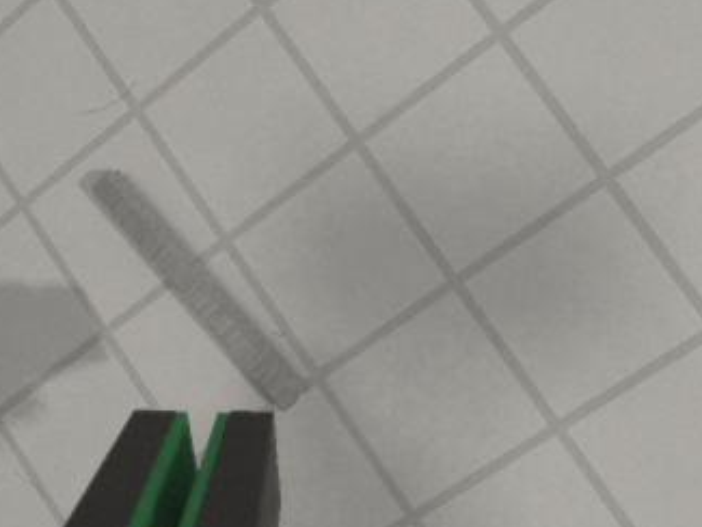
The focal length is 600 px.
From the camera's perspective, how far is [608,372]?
13.3cm

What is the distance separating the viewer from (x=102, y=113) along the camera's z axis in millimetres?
156

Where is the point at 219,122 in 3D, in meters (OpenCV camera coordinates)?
(-0.032, -0.035, 0.150)

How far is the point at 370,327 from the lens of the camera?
14.3 centimetres

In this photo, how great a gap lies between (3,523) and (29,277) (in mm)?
67

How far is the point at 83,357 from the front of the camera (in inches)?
6.23

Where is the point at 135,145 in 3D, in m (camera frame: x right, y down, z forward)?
(-0.054, -0.030, 0.155)

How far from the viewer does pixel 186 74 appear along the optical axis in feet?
0.50

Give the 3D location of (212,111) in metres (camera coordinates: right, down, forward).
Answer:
(-0.034, -0.037, 0.151)

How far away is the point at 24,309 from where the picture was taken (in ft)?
0.53

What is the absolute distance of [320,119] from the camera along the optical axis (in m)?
0.14

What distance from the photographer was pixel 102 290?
0.515ft

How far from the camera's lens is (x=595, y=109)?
0.13 metres
